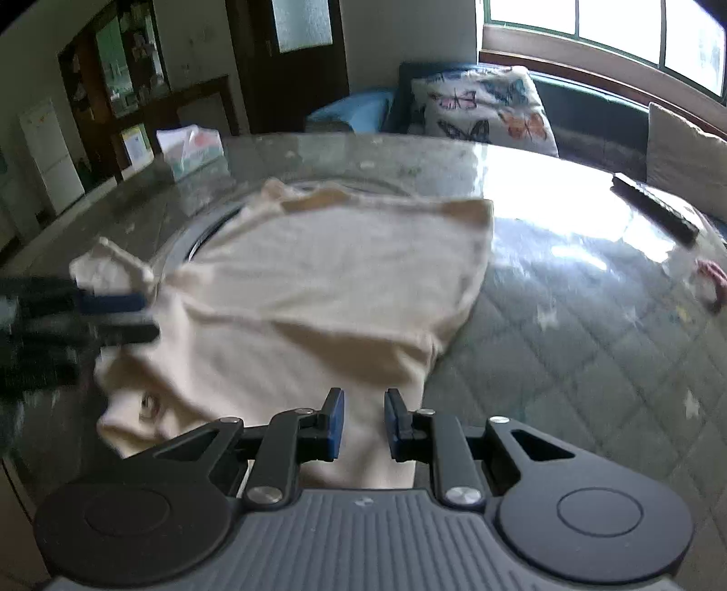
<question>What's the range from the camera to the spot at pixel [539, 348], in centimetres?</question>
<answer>21.7 centimetres</answer>
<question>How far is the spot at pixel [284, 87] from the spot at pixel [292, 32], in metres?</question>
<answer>0.485 metres</answer>
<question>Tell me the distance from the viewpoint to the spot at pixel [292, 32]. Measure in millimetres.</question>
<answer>1841 millimetres</answer>
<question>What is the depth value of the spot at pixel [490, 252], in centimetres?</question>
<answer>29.5 centimetres</answer>
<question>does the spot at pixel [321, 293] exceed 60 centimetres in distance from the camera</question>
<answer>No</answer>
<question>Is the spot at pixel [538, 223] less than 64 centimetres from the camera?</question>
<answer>Yes</answer>
